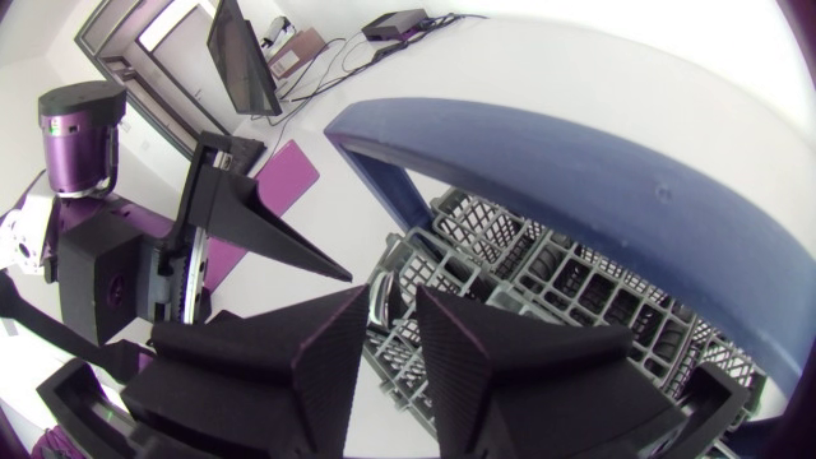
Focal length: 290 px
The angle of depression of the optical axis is 48°.
